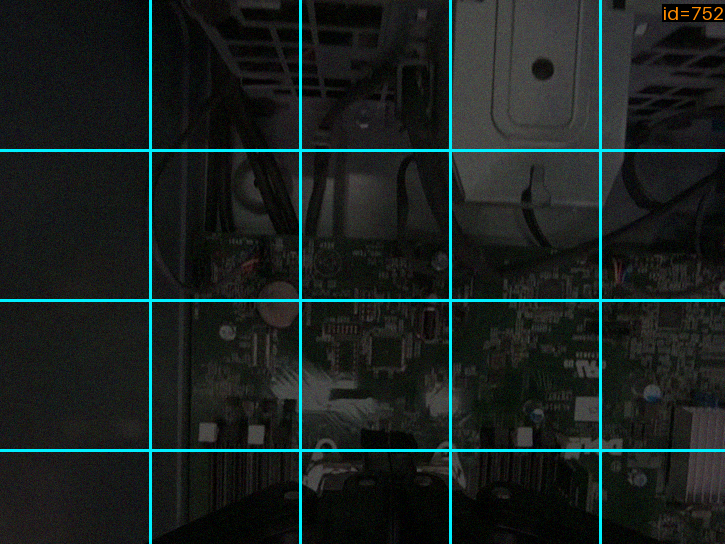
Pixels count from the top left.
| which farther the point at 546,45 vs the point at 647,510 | the point at 647,510 |
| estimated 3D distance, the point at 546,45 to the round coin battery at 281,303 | 13.8 cm |
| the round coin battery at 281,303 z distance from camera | 19.9 cm |
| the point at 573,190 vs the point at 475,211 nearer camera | the point at 573,190 |
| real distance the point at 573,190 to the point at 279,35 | 10.4 cm |
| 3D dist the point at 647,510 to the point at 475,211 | 16.8 cm |
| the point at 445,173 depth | 12.8 cm |
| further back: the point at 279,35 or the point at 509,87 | the point at 279,35 |
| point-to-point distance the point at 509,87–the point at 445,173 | 2.8 cm |
